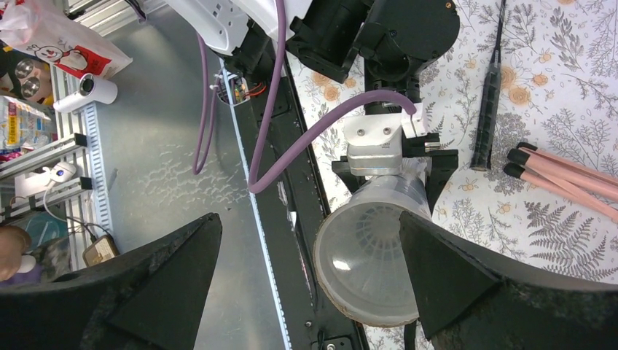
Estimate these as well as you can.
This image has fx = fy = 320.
The depth of the racket handle near (489, 109) is 49.3 cm.
A straight line from the tripod legs near (561, 171) to the spot at pixel (490, 110) would be 13.2 cm long.
The tripod legs near (561, 171) sit 43.0 cm from the camera.
The spot at pixel (162, 136) lies at roughly 67.5 cm from the camera.
The camera sees the spot at pixel (211, 122) at a depth of 63.8 cm.
The camera depth at the spot at pixel (490, 110) is 49.2 cm.
